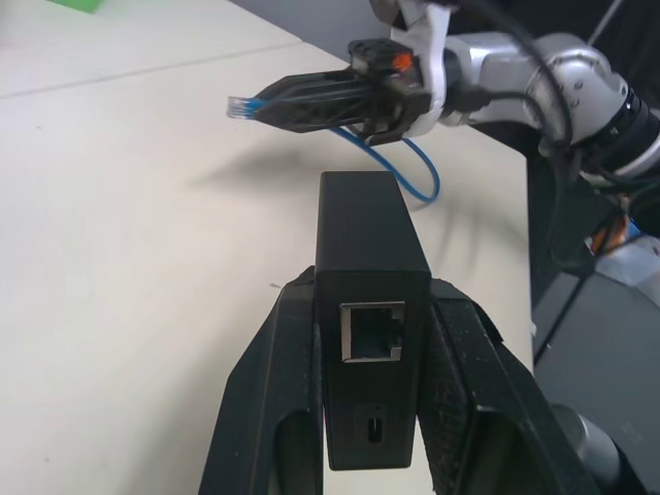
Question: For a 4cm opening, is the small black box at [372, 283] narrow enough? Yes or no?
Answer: Yes

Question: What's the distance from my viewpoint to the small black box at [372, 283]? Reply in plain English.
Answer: The small black box at [372, 283] lies at roughly 7.1cm from the camera.

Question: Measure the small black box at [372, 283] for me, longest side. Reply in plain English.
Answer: Judging from the image, the small black box at [372, 283] is about 7.2cm long.

